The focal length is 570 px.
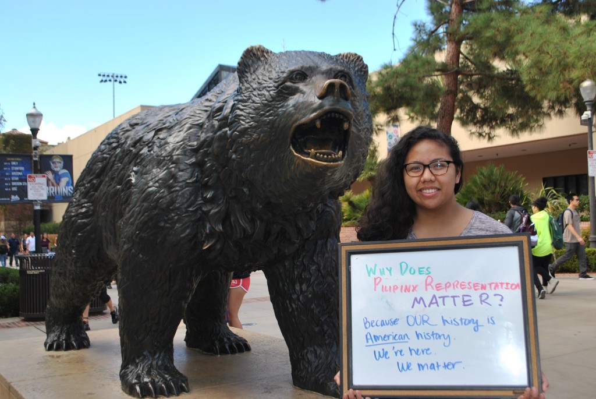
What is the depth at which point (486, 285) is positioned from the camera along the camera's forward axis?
80.0 inches

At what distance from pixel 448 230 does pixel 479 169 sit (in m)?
16.2

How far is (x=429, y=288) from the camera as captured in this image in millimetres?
2094

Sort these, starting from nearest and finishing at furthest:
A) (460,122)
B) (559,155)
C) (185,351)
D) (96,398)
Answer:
1. (96,398)
2. (185,351)
3. (460,122)
4. (559,155)

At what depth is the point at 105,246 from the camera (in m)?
3.78

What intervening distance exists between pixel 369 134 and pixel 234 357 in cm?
223

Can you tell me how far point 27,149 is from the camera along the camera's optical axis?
4319 centimetres

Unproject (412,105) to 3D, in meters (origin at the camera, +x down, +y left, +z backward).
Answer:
(-2.47, -3.01, -14.90)

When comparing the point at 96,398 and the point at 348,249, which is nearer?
the point at 348,249

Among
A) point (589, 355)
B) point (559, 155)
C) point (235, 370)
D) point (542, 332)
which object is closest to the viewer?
point (235, 370)

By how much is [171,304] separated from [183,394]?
0.52 metres

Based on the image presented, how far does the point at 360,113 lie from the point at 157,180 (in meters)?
1.17

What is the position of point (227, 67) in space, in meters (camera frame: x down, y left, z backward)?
(-7.49, 3.97, -32.25)

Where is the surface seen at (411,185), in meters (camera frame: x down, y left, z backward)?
(-0.06, -0.46, -2.32)

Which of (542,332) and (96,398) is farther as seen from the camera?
(542,332)

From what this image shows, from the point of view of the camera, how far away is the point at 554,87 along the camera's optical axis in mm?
12297

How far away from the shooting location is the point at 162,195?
3062 mm

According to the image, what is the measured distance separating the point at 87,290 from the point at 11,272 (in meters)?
8.38

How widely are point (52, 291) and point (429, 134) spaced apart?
343 centimetres

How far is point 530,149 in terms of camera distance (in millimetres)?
24047

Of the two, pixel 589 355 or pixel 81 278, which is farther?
pixel 589 355

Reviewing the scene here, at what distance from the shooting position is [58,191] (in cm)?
1577

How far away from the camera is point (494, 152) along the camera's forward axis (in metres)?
24.5
